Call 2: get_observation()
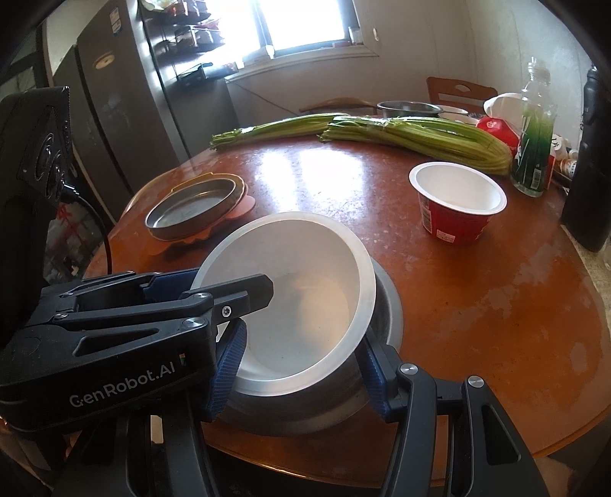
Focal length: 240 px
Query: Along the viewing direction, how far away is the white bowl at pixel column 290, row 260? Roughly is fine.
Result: 6 inches from the camera.
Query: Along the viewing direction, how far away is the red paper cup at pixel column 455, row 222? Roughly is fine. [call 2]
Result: The red paper cup at pixel column 455, row 222 sits about 7 inches away.
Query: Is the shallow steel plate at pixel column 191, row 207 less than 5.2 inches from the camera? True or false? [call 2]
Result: false
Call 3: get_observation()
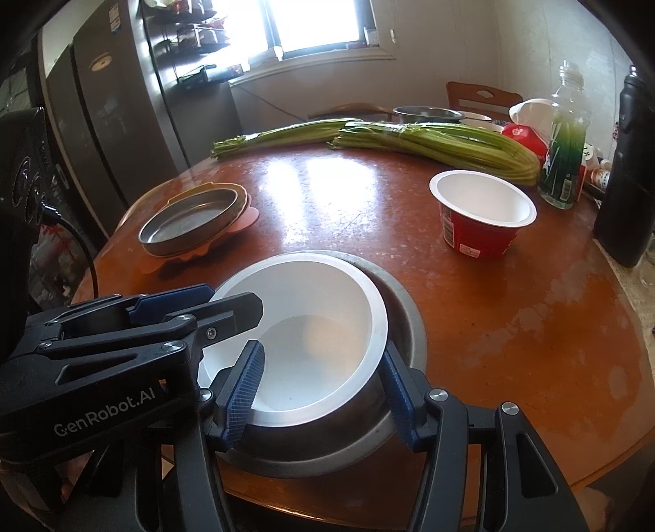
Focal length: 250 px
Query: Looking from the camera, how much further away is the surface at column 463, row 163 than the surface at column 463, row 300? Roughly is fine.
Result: The surface at column 463, row 163 sits 6 inches further back.
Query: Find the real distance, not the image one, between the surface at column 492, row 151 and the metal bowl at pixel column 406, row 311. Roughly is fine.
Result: Just about 13 inches.
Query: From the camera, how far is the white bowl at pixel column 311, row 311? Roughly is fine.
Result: Approximately 7 inches.
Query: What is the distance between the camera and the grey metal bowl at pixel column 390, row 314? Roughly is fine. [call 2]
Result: Maybe 5 inches.
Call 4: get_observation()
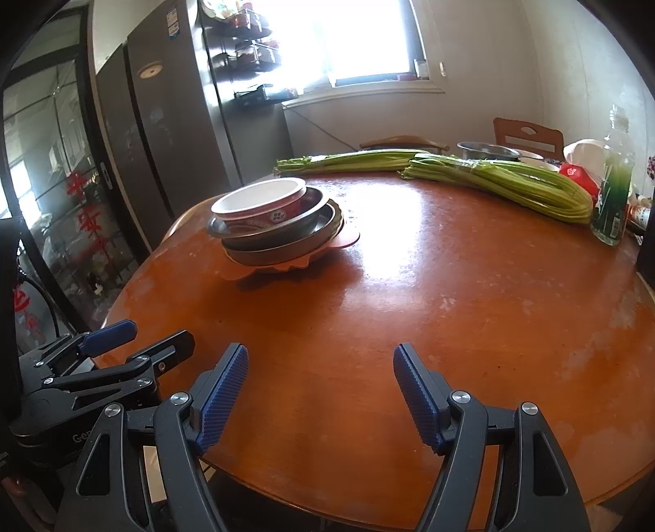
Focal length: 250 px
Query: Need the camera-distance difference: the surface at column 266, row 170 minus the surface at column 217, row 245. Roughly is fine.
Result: Looks like 31 inches.
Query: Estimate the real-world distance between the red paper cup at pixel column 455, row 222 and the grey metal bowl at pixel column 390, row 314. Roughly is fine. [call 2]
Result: Best guess: 5 inches.
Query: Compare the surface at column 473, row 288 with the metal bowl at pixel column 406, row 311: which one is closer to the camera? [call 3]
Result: The metal bowl at pixel column 406, row 311 is the nearer one.
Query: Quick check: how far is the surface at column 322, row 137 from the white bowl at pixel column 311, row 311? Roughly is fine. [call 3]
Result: Estimated: 19 inches.
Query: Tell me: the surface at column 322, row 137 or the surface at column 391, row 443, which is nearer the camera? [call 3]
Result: That's the surface at column 391, row 443.
